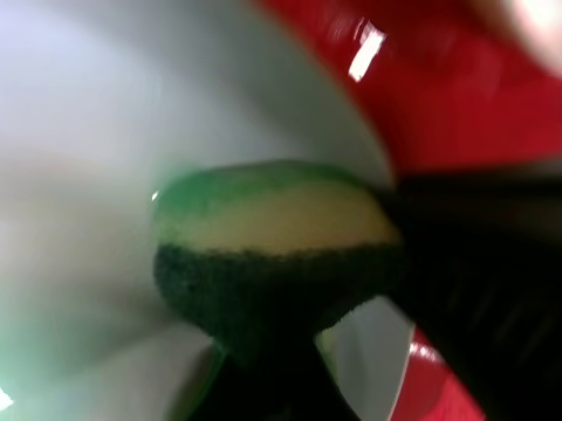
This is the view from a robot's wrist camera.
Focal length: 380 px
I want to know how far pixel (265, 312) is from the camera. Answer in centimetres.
7.0 cm

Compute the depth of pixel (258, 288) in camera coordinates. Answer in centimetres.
6.9 cm

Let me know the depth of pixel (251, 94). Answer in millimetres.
73 mm

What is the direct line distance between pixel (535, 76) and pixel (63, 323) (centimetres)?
14.9 cm

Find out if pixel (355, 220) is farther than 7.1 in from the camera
no

